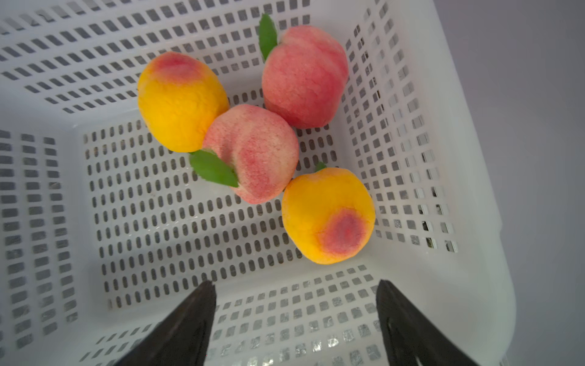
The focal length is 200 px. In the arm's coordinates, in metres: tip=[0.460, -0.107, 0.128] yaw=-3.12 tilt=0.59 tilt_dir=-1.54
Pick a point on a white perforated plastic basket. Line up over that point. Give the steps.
White perforated plastic basket: pixel (118, 230)
Spot straight below the gripper: (295, 248)
Offset right in the picture ≈ -0.181 m
Offset up in the picture ≈ 0.014 m
Picture right, in the arm's axes = (cos(yaw), sin(yaw)) = (cos(-3.12), sin(-3.12)) = (-1.000, -0.022)
Picture up, in the arm's axes = (-sin(yaw), cos(yaw)) = (0.022, -1.000)
Move = offset right * picture right + offset up * picture up = -0.181 * (-1.000, -0.022) + 0.014 * (0.022, -1.000) = (0.181, -0.010) m
New position = tip + move = (0.460, -0.107) + (0.181, -0.010) = (0.641, -0.117) m
Length of the move = sqrt(0.181^2 + (-0.010)^2) = 0.181 m
Already lined up (within 0.02 m)? 0.181 >= 0.02, so no
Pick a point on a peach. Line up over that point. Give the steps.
Peach: pixel (250, 138)
Spot straight below the gripper: (295, 248)
Offset right in the picture ≈ -0.031 m
Offset up in the picture ≈ 0.082 m
Picture right, in the arm's axes = (cos(yaw), sin(yaw)) = (cos(-3.12), sin(-3.12)) = (-1.000, -0.022)
Picture up, in the arm's axes = (-sin(yaw), cos(yaw)) = (0.022, -1.000)
Move = offset right * picture right + offset up * picture up = -0.031 * (-1.000, -0.022) + 0.082 * (0.022, -1.000) = (0.033, -0.081) m
New position = tip + move = (0.460, -0.107) + (0.033, -0.081) = (0.493, -0.188) m
Length of the move = sqrt(0.033^2 + (-0.081)^2) = 0.087 m
Already lined up (within 0.02 m)? 0.087 >= 0.02, so no
